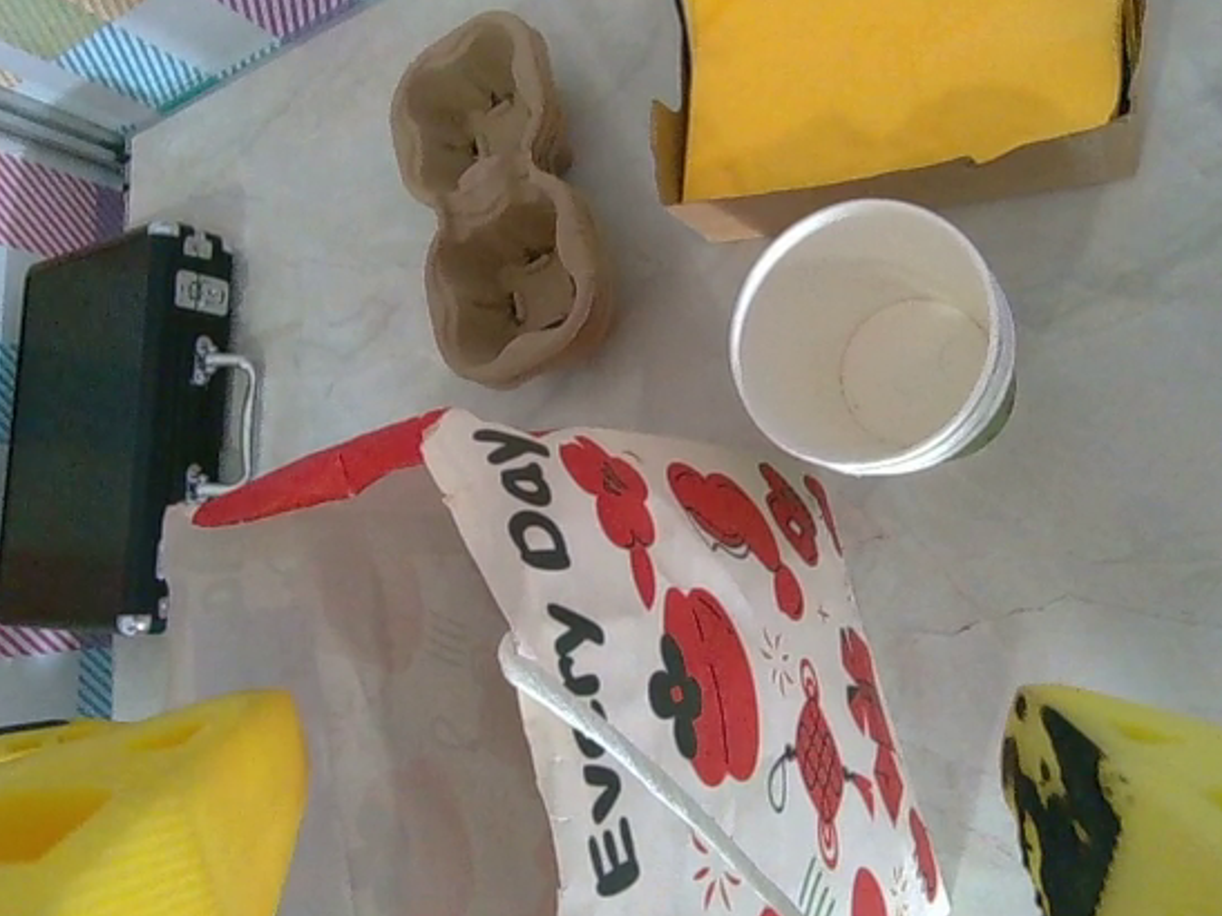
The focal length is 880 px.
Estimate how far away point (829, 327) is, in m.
0.352
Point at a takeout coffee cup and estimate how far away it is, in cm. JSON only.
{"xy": [874, 327], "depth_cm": 36.5}
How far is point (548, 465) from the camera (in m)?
0.232
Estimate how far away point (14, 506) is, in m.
0.687
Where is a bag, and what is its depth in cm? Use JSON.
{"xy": [709, 758], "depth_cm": 22.9}
